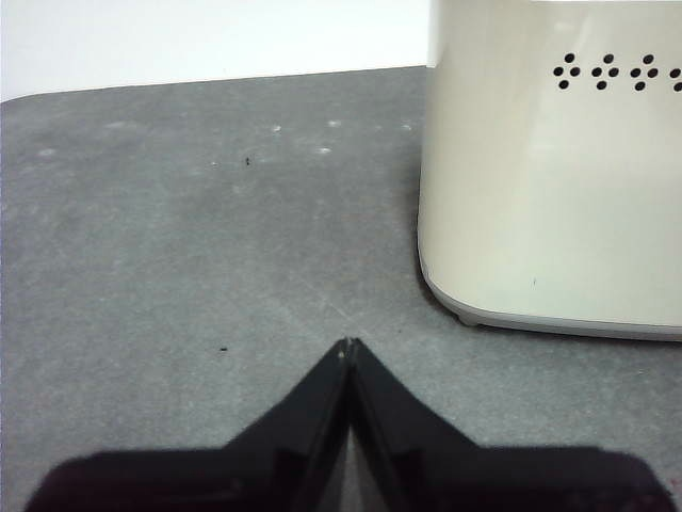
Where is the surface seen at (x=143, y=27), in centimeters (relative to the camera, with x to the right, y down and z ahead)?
(-26.9, -30.0, 63.7)

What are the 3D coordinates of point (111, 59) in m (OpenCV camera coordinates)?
(-0.321, -0.266, 0.656)

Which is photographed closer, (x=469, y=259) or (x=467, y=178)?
(x=467, y=178)

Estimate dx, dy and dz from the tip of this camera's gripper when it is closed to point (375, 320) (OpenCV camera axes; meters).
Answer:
(0.016, 0.011, 0.154)

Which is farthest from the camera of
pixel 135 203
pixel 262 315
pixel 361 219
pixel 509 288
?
pixel 135 203

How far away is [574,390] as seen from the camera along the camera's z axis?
24.2 cm

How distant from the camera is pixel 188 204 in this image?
408 mm

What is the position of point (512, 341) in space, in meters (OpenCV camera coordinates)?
(0.090, 0.047, 0.269)

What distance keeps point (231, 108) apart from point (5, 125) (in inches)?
10.58

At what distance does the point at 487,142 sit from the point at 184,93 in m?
0.548

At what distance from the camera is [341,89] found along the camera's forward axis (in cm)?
62.8

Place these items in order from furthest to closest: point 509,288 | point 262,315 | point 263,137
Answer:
1. point 263,137
2. point 262,315
3. point 509,288

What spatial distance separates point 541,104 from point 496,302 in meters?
0.103

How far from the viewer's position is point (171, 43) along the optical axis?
0.651 m

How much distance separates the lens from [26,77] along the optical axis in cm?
65.9

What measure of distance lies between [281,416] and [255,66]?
67.0 cm

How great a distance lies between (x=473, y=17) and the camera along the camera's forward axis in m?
0.182

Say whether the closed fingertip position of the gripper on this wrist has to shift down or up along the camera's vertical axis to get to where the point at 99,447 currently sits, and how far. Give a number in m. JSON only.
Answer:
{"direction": "down", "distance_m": 0.062}

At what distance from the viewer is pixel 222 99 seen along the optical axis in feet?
2.030

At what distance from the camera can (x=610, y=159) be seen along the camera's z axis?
193 mm

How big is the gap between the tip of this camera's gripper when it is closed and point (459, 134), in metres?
0.122

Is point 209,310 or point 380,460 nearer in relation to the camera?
point 380,460

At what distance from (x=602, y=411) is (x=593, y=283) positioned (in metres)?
0.061

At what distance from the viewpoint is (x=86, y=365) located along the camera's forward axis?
269 mm

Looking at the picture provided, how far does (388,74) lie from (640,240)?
1.711 ft

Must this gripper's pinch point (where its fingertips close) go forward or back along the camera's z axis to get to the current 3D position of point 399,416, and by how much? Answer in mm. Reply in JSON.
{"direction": "back", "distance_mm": 44}
